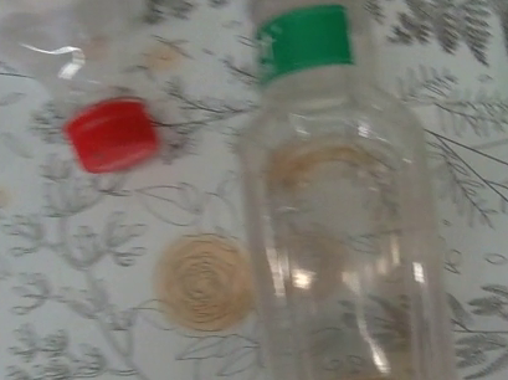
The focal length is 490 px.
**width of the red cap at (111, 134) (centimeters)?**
2.9 cm

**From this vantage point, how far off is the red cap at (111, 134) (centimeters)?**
16.4 cm

